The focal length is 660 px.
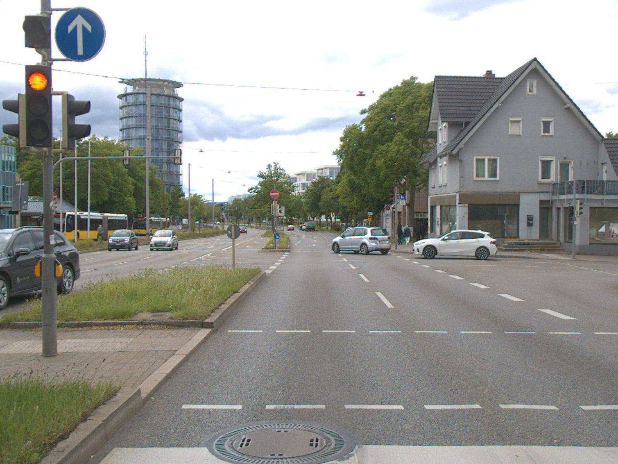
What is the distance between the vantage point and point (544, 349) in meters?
8.46

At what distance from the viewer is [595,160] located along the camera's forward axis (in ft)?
142

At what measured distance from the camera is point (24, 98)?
7582mm

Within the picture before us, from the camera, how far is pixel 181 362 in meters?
7.31

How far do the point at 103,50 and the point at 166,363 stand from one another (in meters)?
3.46

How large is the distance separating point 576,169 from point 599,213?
3183 millimetres

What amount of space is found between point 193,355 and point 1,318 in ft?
17.0

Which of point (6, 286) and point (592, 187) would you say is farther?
point (592, 187)

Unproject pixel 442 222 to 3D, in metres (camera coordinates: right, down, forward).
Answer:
(10.18, -0.69, 49.87)

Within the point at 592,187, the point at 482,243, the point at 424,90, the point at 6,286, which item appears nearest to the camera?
the point at 6,286

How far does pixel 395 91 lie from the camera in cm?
6179

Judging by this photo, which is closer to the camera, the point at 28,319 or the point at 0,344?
the point at 0,344

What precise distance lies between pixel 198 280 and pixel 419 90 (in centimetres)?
5123

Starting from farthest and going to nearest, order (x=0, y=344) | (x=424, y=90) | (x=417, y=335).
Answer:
(x=424, y=90)
(x=417, y=335)
(x=0, y=344)

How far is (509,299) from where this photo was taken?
48.1 ft

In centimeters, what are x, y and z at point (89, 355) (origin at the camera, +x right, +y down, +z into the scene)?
(-255, 137, 783)

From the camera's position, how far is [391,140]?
6061 cm

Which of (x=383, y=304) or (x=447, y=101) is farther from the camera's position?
(x=447, y=101)

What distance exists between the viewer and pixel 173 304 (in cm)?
1092

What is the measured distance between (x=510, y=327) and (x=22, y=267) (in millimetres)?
9172

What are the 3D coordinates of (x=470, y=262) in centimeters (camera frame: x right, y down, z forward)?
(749, 135, 3036)

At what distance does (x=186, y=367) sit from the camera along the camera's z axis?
7.36m

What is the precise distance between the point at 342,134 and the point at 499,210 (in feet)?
77.1
